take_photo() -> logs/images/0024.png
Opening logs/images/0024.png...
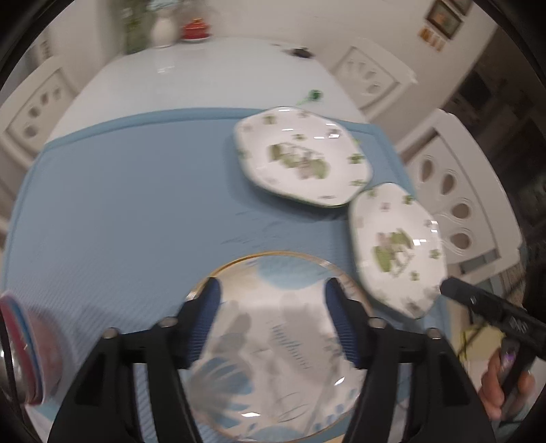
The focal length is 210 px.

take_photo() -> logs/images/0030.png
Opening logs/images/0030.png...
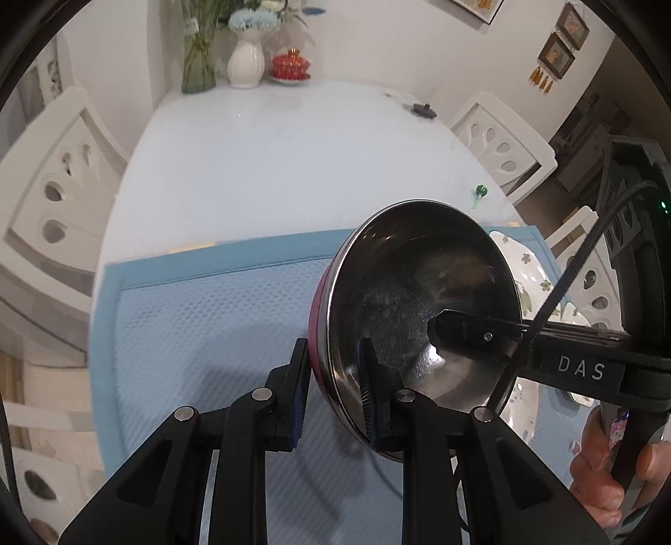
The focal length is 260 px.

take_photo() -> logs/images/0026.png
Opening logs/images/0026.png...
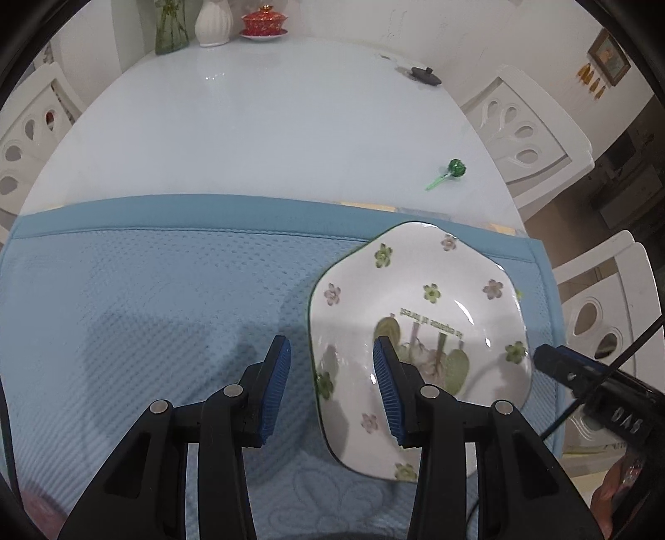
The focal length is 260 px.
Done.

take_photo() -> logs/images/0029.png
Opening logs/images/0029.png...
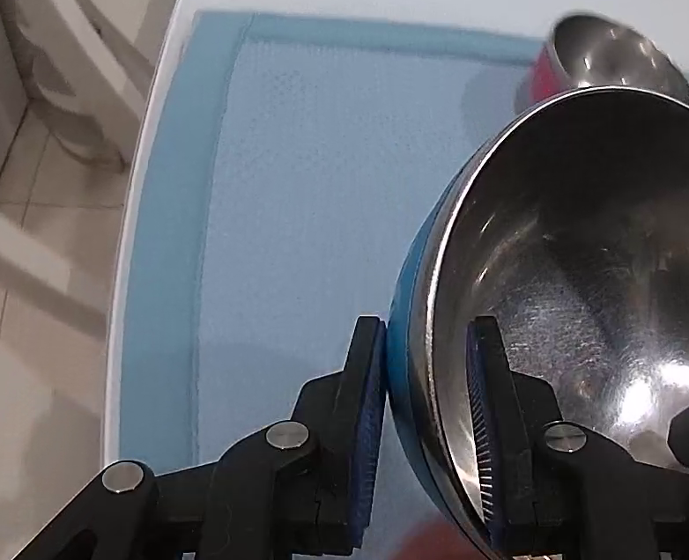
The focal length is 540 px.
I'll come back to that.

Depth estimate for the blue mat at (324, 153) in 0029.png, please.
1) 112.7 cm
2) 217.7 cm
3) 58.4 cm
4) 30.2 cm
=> 4
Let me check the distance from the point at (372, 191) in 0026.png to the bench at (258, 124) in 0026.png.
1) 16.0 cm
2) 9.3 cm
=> 1
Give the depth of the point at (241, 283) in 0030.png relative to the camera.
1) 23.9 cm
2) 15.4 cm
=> 1
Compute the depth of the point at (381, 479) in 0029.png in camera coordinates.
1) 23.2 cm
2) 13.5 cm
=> 1
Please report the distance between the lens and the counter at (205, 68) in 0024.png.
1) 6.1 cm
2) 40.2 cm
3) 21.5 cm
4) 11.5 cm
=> 2
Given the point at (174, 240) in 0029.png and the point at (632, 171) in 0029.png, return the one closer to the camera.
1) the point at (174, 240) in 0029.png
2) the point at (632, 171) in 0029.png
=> 2
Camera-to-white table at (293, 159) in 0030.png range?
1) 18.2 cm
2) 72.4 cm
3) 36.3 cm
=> 3
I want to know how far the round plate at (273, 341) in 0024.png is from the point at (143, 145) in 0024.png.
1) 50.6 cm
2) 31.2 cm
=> 2
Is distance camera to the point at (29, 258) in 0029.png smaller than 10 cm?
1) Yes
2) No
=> 2
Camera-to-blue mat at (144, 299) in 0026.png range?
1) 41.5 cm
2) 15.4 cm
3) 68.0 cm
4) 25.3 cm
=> 2
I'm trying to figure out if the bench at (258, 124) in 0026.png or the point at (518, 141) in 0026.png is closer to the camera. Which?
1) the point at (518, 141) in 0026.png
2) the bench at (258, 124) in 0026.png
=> 2
